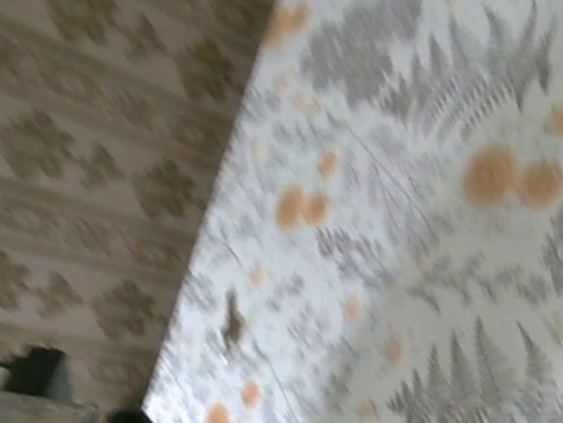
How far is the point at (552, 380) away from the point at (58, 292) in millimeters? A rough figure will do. approx. 545 mm
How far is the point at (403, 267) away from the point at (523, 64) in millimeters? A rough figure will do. approx. 153 mm
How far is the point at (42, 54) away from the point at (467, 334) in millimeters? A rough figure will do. approx. 508 mm
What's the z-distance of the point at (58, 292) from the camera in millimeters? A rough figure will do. approx. 723 mm
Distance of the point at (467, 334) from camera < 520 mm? yes
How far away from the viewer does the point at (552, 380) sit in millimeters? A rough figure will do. approx. 326 mm
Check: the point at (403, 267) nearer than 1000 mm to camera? yes
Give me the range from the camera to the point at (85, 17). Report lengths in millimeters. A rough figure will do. approx. 706 mm
